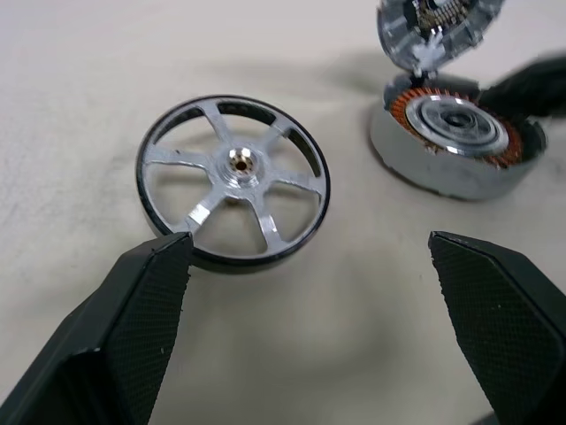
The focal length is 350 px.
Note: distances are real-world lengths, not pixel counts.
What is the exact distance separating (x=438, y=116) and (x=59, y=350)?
20.7cm

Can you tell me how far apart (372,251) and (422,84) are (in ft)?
0.43

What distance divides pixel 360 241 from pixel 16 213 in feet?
0.50

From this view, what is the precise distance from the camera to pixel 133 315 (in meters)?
0.06

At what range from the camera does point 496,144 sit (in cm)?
18.8

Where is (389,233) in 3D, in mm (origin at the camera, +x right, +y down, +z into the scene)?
(51, 9, 166)

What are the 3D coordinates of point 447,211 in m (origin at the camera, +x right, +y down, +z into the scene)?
(0.088, -0.002, 0.185)

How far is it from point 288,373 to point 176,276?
54 millimetres

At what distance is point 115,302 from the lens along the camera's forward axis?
6.2cm

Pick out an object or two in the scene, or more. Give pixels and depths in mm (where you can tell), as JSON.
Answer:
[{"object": "lid", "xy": [439, 27], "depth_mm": 207}, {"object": "silvery spoked rotor", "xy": [233, 183], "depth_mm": 146}, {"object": "round motor housing", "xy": [453, 145], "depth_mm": 182}, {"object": "beige table", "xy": [80, 97]}]

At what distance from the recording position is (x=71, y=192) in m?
0.16

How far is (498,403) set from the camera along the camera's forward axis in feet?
0.24

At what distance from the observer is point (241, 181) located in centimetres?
14.6

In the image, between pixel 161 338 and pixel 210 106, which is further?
pixel 210 106

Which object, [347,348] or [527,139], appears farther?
[527,139]

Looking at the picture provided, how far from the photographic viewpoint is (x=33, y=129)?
0.18 meters

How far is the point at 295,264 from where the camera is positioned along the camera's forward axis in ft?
0.48

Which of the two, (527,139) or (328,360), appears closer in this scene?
(328,360)
